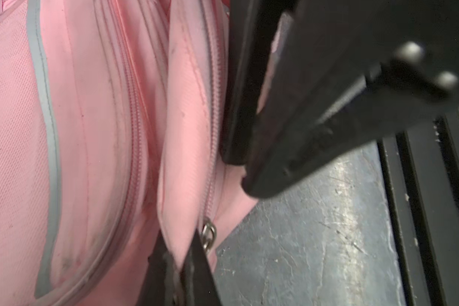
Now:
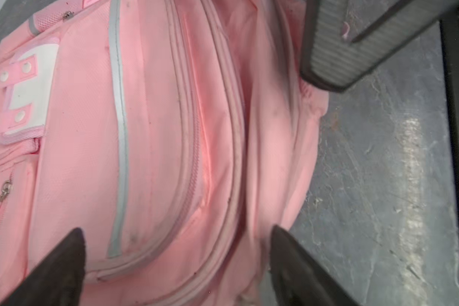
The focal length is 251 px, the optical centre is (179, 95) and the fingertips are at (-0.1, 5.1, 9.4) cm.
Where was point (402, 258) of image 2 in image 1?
[347, 235]
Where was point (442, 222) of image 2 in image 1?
[374, 196]
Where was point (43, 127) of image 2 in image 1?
out of view
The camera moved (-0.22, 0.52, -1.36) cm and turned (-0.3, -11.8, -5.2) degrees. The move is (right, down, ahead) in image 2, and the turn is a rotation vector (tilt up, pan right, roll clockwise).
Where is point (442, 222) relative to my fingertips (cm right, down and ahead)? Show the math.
Match in image 1: (374, 196)
Lens distortion: small
Corrected for the turn = (374, 196) rotated by (0.3, 11.8, 5.2) degrees = (460, 239)
Disparity in x = 460 - 442 = 18 px
Pixels from centre = 460 - 179 = 281 px
Depth = (focal length * move right - pixels from centre * move ahead) / disparity = (251 * (-0.22) - 281 * (-1.36)) / 18 = (-55.22 - (-382.16)) / 18 = 326.94 / 18 = 18.2 cm
Right of the camera: about 19.2 cm
Down from the camera: about 8.6 cm
Offset = (right, down, depth) - fingertips = (19.2, 8.6, 18.2) - (-0.1, 5.1, 9.4) = (19.3, 3.5, 8.8) cm
Between the fingers? no
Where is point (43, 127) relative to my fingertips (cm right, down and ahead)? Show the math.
Match in image 1: out of view, so can't triangulate
Depth by eye: about 23.5 cm
Right of the camera: about -12.8 cm
Down from the camera: about 2.8 cm
Offset = (right, down, depth) - fingertips = (-12.8, 2.8, 23.5) - (-0.1, 5.1, 9.4) = (-12.7, -2.3, 14.1) cm
Between the fingers? no
